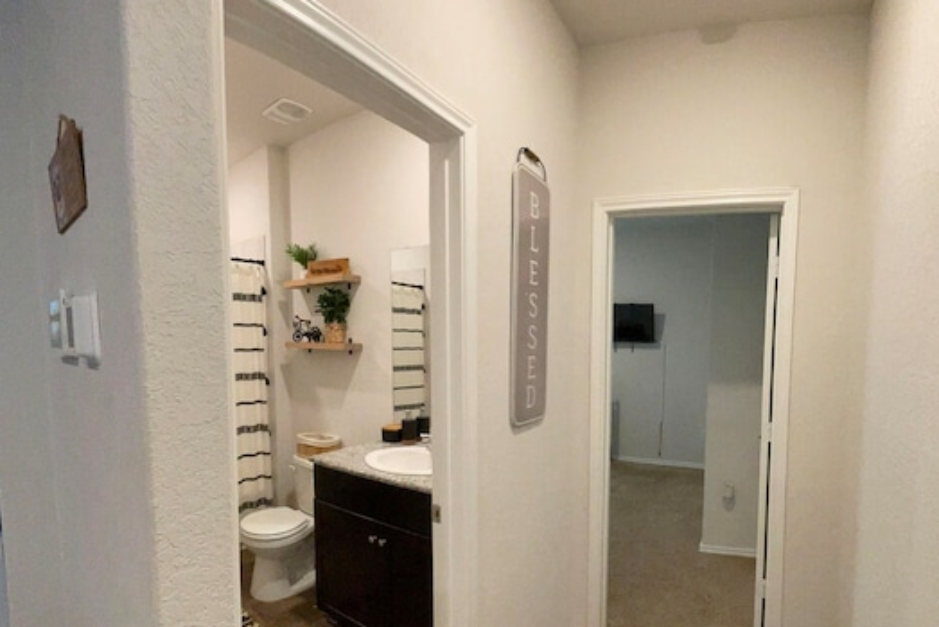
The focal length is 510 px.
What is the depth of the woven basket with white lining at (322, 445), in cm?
306.1
